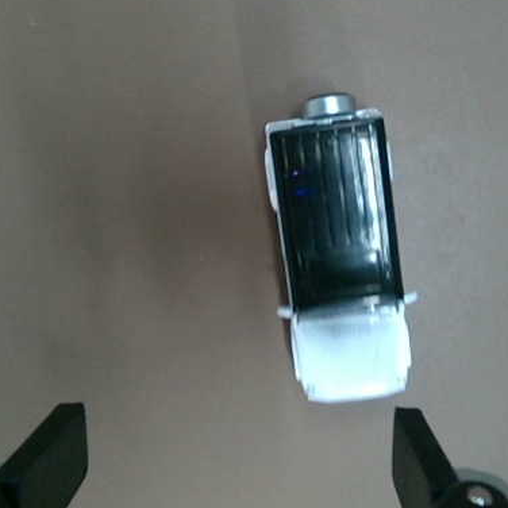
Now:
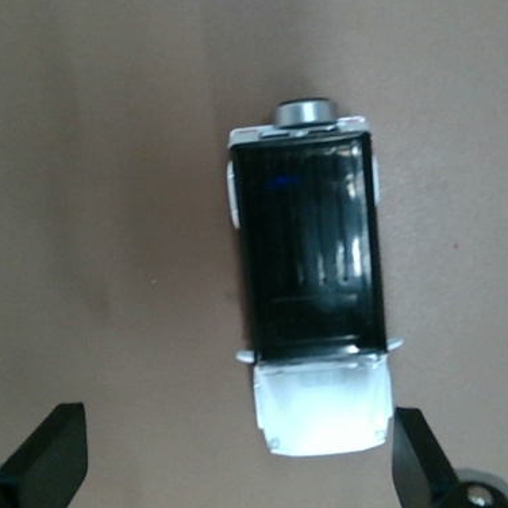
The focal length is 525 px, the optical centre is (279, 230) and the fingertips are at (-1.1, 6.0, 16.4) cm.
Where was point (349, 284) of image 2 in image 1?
[370, 244]
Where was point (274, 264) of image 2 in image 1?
[308, 230]
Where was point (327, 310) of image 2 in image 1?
[352, 265]
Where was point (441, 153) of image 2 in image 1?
[445, 139]
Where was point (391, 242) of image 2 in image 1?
[405, 217]
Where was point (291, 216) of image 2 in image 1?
[320, 191]
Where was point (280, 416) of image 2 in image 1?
[315, 363]
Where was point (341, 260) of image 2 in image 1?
[362, 223]
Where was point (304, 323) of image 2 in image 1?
[333, 278]
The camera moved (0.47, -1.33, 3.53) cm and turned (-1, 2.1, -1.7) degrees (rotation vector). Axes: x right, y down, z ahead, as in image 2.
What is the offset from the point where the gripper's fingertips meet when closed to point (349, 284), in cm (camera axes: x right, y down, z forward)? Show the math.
Match in image 1: (370, 244)
Lens distortion: small
With the camera's turn undone = (370, 244) rotated by (1, -2.1, 1.7) degrees = (350, 237)
Shift in y = 237 - 284 = -47 px
Pixels from centre = 237 - 230 = 7 px
Depth = (focal length × move down - pixels from centre × move ahead) / shift = (525 × (-1.33) - 7 × 3.53) / (-47) = (-698.25 - 24.71) / (-47) = -722.96 / (-47) = 15.4 cm
Right of the camera = (x - centre x) × depth / focal length = (349 - 279) × 15.4 / 525 = 2.1 cm
Down from the camera = (y - centre y) × depth / focal length = (284 - 230) × 15.4 / 525 = 1.6 cm
From the fingertips = (right, down, depth) - fingertips = (2.1, 1.6, 15.4) - (-1.1, 6.0, 16.4) = (3.2, -4.4, -1.0) cm
Would closing now pinch that exact spot? no
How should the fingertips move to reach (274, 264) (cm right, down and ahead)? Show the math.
Match in image 1: (308, 230)
Lens distortion: small
With the camera's turn undone = (308, 230) rotated by (1, -2.1, 1.7) degrees = (289, 221)
Shift in y = 221 - 264 = -43 px
Pixels from centre = 221 - 230 = -9 px
Depth = (focal length × move down - pixels from centre × move ahead) / shift = (525 × (-1.33) - (-9) × 3.53) / (-43) = (-698.25 - (-31.77)) / (-43) = -666.48 / (-43) = 15.5 cm
Right of the camera = (x - centre x) × depth / focal length = (274 - 279) × 15.5 / 525 = -0.1 cm
Down from the camera = (y - centre y) × depth / focal length = (264 - 230) × 15.5 / 525 = 1.0 cm
From the fingertips = (right, down, depth) - fingertips = (-0.1, 1.0, 15.5) - (-1.1, 6.0, 16.4) = (1.0, -5.0, -0.9) cm
Would closing now pinch that exact spot? no
